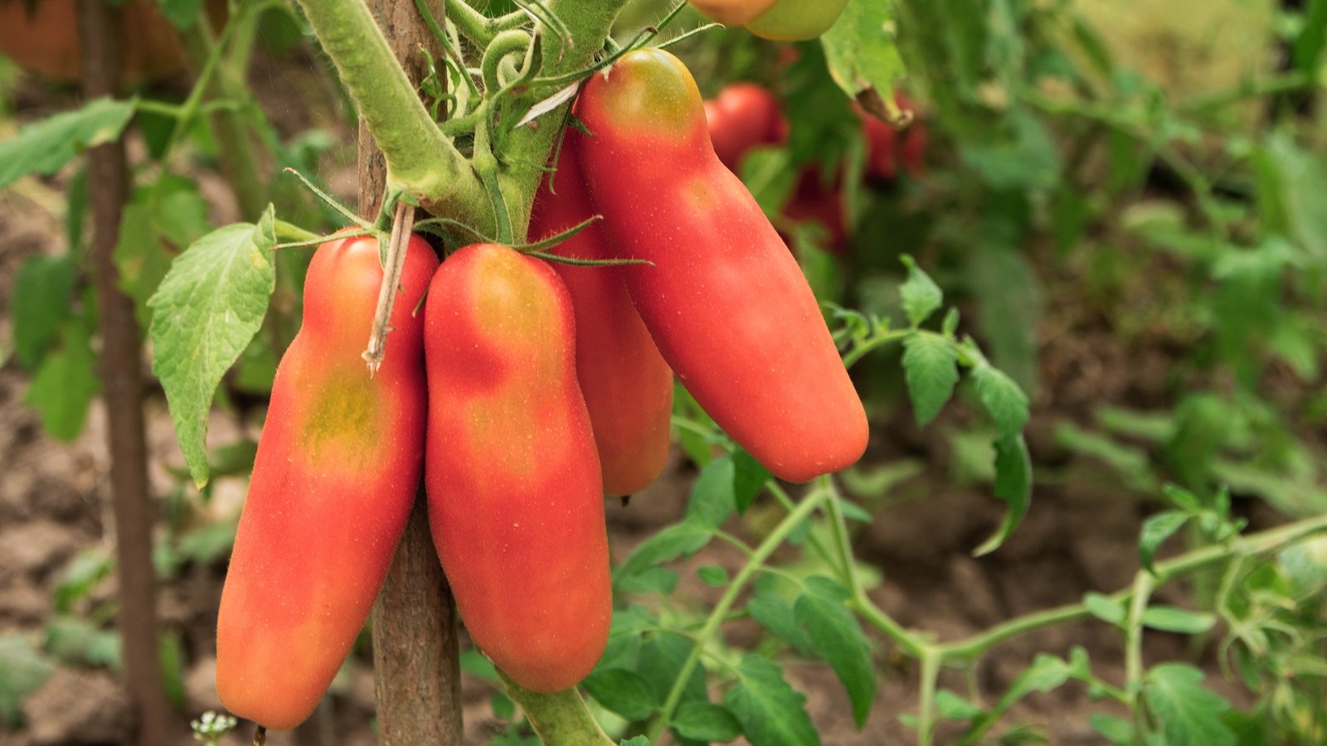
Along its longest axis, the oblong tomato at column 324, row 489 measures 4 inches.
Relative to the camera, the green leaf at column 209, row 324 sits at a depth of 18 inches.
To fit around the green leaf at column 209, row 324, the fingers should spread 1 inch.
